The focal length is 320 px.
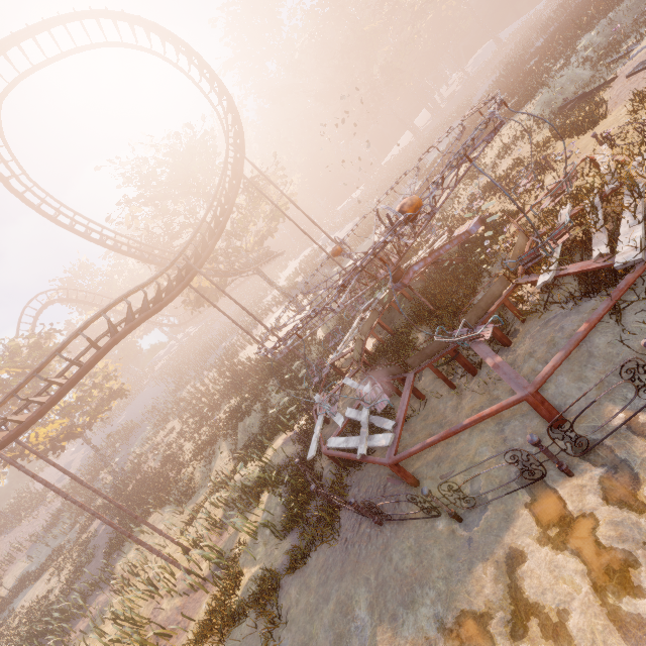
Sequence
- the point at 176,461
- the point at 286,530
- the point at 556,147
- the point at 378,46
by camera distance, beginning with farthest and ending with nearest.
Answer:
the point at 378,46 → the point at 176,461 → the point at 556,147 → the point at 286,530

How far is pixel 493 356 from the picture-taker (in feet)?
21.8

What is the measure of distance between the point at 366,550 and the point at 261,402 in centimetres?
1518

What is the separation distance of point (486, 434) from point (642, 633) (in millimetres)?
3404

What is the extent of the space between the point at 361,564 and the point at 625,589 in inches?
180

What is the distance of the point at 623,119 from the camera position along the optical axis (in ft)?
34.9

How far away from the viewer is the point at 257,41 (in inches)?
2290

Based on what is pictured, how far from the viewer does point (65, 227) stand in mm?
20203

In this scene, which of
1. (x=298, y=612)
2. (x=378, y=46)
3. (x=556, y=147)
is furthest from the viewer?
(x=378, y=46)

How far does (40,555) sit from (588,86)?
54.3m

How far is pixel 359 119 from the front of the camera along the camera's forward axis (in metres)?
58.0

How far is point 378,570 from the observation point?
21.0 ft

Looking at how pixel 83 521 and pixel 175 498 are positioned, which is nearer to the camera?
pixel 175 498

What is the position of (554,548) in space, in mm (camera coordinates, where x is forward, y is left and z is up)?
(4438, -3183, -3099)

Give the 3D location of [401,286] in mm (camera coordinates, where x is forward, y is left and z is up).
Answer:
(10703, -2592, 1221)

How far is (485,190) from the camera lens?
16.6m

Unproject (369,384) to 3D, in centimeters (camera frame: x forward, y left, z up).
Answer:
(994, -144, -188)

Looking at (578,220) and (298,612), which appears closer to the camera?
(298,612)

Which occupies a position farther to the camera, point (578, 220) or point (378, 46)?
point (378, 46)

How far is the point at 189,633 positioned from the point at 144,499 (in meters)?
16.3

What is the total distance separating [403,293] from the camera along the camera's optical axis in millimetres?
14445

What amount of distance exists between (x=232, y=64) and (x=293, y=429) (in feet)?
228

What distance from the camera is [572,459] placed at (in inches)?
197
